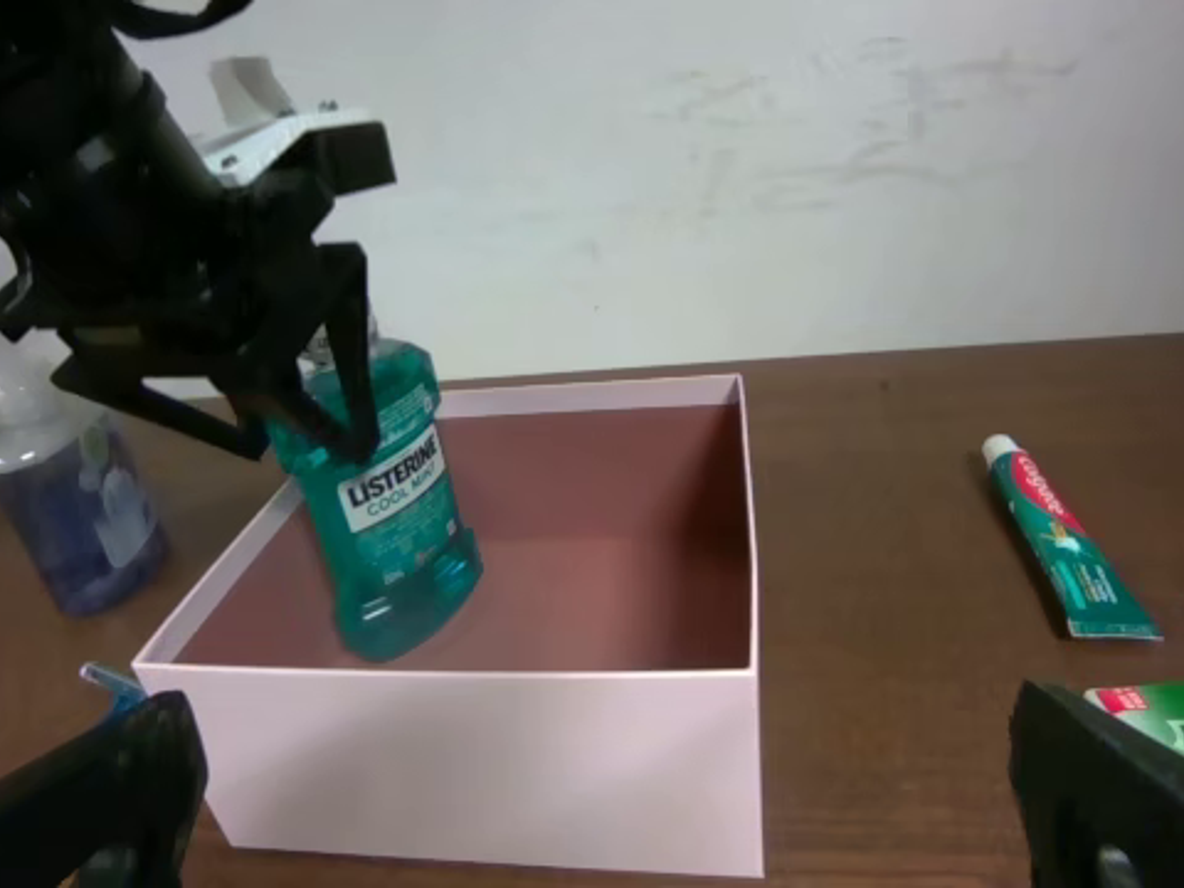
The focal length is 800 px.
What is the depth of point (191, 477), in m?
0.57
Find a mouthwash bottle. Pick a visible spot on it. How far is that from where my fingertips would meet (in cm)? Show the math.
Where the fingertips would meet: at (583, 735), depth: about 9.5 cm
Mouthwash bottle: at (398, 541), depth: about 34.8 cm
Forward = object depth - fingertip depth = 34.8 - 9.5 = 25.3 cm
Right of the fingertips: about -8.1 cm
Down from the fingertips: about 0.9 cm
Straight-line distance = sqrt(forward^2 + right^2 + down^2) = sqrt(25.3^2 + (-8.1)^2 + 0.9^2) = 26.6 cm
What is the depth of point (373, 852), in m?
0.28
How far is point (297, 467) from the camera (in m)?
0.32
